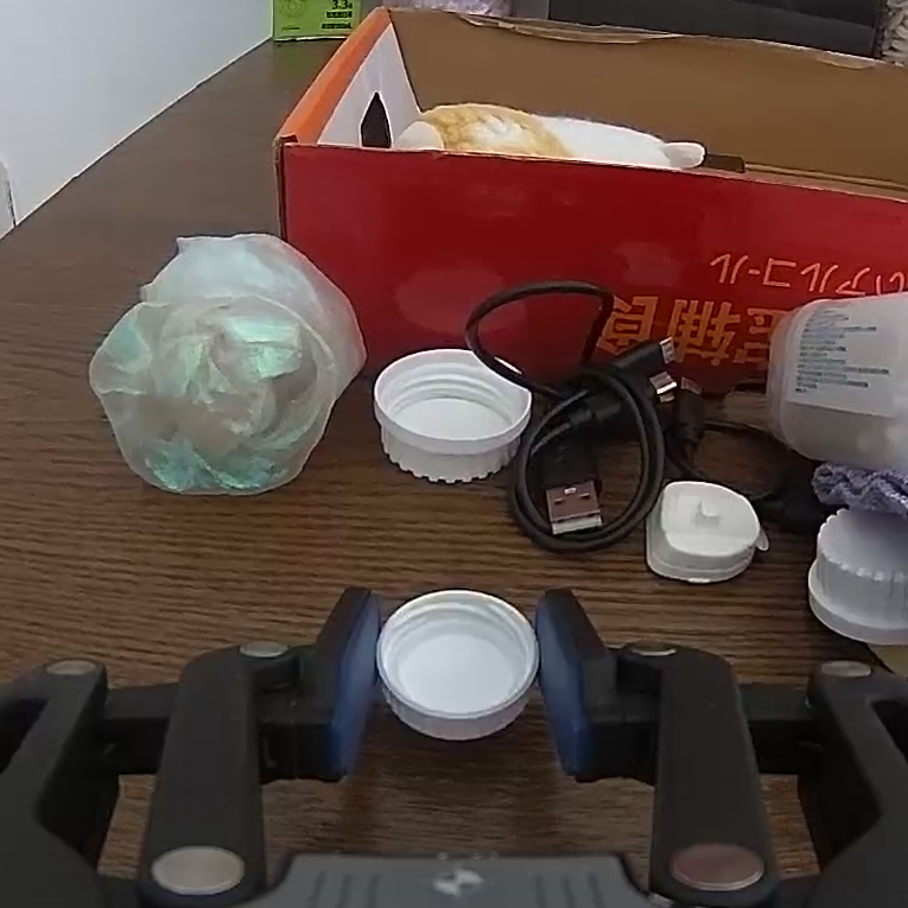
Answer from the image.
Question: If a ripple spread out evenly in all directions from the camera, which object would it pass first, the white lid or the small white bottle cap at (457, 662)?
Options: the small white bottle cap | the white lid
Answer: the small white bottle cap

Question: Sorting the white lid and the small white bottle cap at (457, 662) by pixel row counted from the top, smallest first, which ends up first in the list: the white lid or the small white bottle cap at (457, 662)?
Options: the small white bottle cap | the white lid
Answer: the white lid

